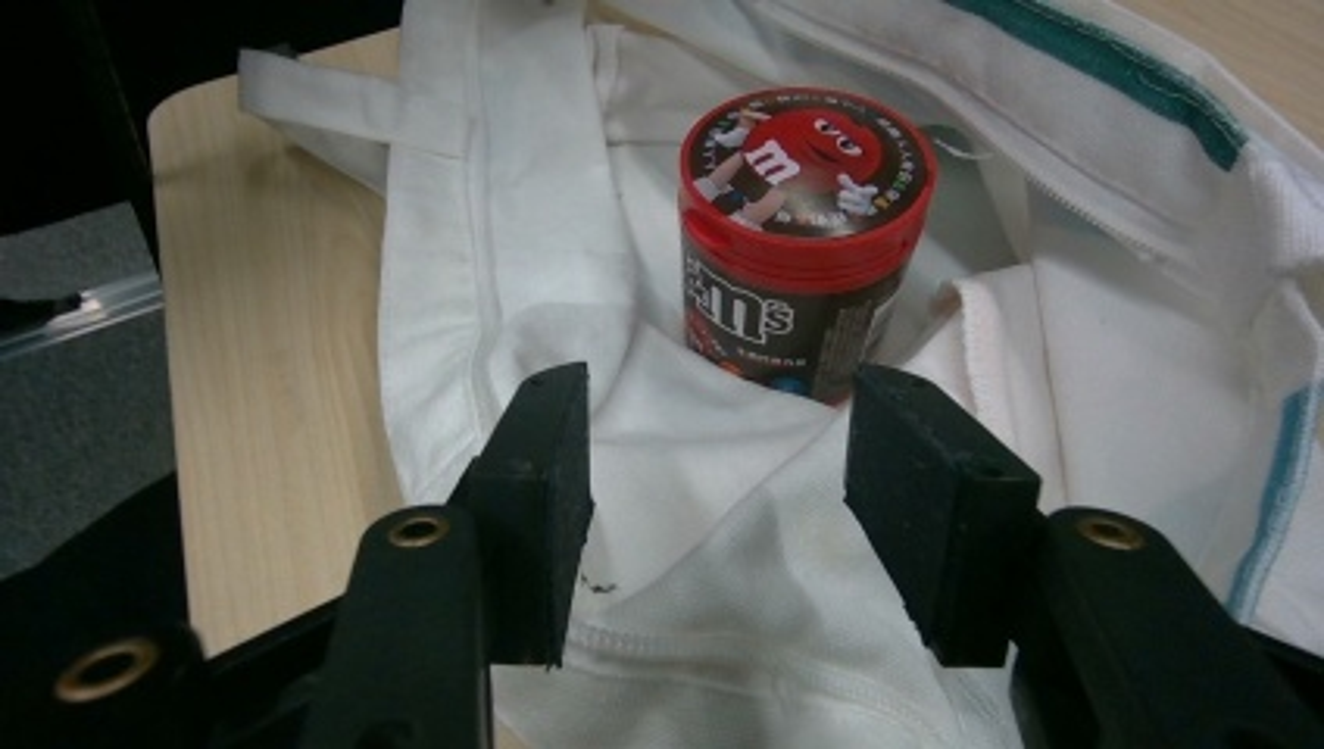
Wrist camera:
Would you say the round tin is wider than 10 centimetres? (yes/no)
No
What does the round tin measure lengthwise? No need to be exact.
8 centimetres
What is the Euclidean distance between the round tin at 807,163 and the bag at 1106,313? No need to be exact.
8 centimetres
